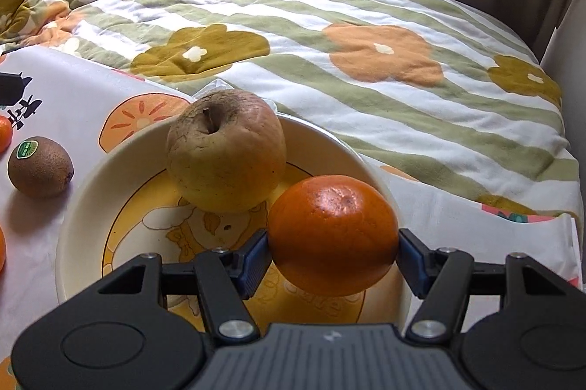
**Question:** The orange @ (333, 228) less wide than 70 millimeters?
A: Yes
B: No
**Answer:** A: Yes

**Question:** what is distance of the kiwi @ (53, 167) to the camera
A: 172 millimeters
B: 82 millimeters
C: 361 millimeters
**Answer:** A: 172 millimeters

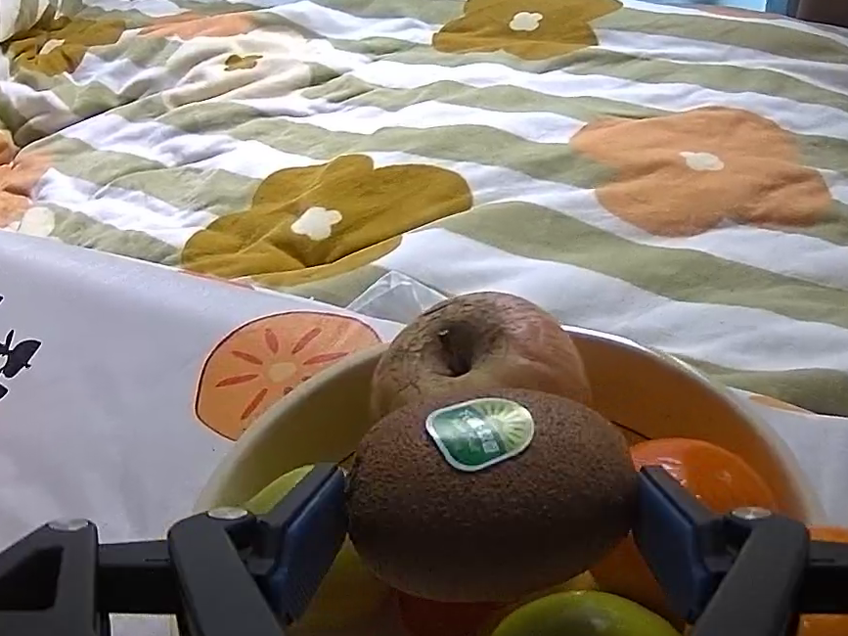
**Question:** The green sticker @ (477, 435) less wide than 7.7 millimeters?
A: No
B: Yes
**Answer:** A: No

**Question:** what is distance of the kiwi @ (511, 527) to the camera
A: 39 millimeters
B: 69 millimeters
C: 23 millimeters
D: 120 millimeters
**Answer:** D: 120 millimeters

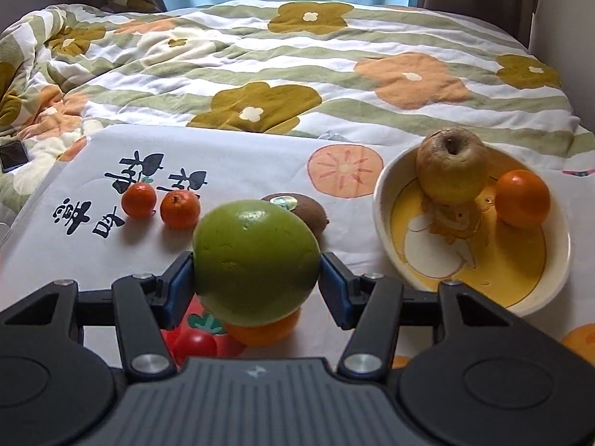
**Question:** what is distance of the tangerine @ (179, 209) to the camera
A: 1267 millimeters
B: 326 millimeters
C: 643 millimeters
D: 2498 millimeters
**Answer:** B: 326 millimeters

